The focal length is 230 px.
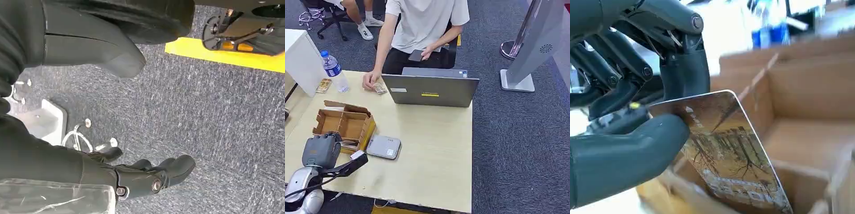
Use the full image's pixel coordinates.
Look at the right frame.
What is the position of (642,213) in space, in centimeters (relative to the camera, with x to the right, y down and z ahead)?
(-7.4, 11.2, 23.1)

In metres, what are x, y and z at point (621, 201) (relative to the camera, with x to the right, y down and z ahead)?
(-0.109, 0.113, 0.259)

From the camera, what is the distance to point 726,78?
267mm

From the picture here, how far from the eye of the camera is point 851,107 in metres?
0.187

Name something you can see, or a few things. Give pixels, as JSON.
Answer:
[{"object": "card", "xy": [724, 146]}]

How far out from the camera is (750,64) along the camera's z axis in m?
0.272

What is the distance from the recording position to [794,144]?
20.1 cm

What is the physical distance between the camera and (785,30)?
0.437 meters

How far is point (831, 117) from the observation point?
20.0 cm

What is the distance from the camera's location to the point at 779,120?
23.3 cm

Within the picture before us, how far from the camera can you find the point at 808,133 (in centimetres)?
20.4
